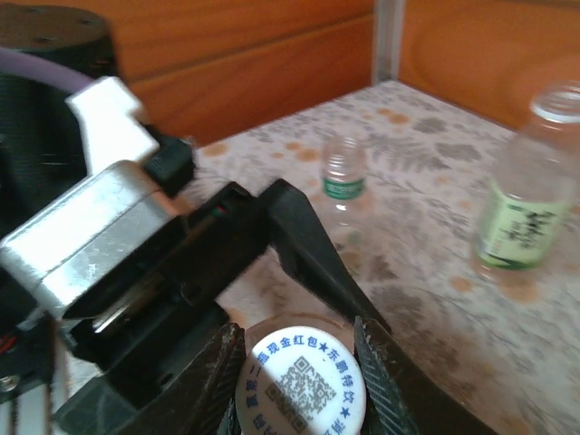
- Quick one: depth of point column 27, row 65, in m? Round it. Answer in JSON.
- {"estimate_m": 0.13}
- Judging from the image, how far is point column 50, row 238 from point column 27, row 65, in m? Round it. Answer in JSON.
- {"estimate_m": 0.08}
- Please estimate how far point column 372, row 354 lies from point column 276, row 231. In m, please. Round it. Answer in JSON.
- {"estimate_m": 0.10}
